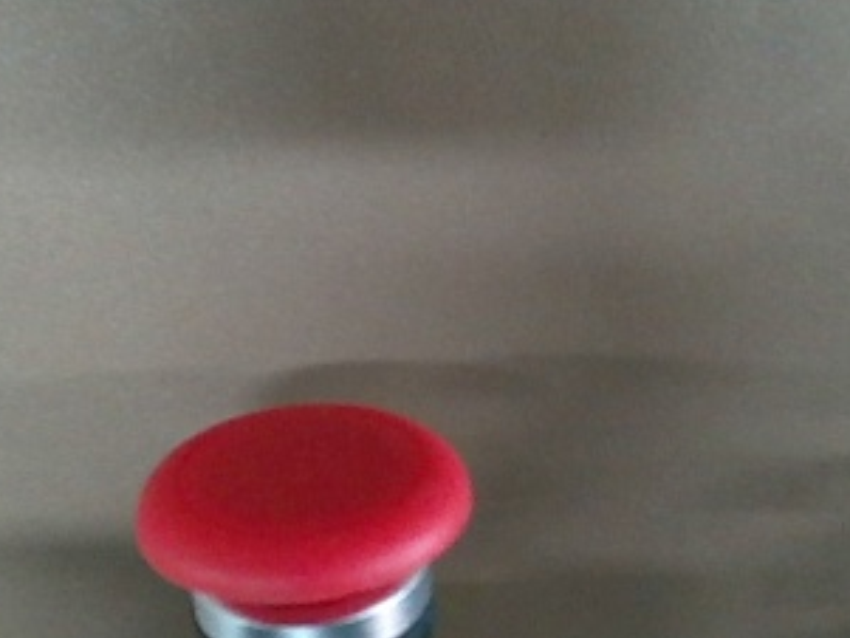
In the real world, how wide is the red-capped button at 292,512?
3.8 cm
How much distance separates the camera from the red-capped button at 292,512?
12.6 cm
